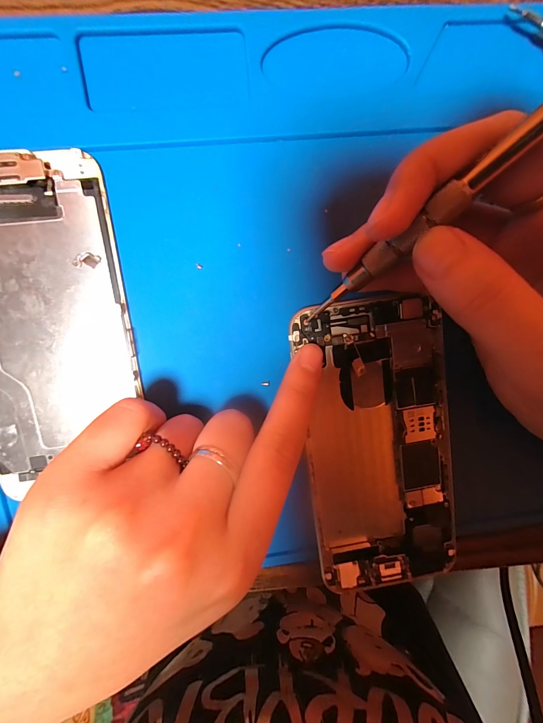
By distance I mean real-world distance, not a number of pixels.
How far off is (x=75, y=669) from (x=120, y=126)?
177mm

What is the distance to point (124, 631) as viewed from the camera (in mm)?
79

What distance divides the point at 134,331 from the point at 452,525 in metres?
0.17

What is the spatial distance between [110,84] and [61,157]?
32mm

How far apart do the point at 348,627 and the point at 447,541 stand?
4.35 inches

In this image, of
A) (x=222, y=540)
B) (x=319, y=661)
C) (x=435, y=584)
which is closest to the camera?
(x=222, y=540)

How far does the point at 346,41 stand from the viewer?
11.3 centimetres

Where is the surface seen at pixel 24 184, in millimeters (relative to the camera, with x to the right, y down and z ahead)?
(-89, -64, 107)

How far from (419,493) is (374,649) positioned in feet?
0.40

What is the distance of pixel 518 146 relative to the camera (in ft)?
0.25

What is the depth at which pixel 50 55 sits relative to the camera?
0.344 ft

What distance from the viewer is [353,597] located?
0.26m

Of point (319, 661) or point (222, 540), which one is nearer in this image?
point (222, 540)

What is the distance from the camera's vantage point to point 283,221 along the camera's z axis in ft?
0.40

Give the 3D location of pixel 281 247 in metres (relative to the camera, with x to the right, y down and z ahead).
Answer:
(0.004, -0.048, 0.123)

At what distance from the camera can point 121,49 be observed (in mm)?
107

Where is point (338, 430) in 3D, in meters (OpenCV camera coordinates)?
(0.030, 0.032, 0.135)

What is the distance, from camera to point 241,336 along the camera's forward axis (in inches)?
5.03

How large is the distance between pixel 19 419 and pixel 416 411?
6.66 inches

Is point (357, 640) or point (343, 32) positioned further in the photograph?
point (357, 640)

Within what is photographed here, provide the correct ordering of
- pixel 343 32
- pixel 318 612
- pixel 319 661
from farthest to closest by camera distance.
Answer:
1. pixel 318 612
2. pixel 319 661
3. pixel 343 32

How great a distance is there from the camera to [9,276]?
0.11 m
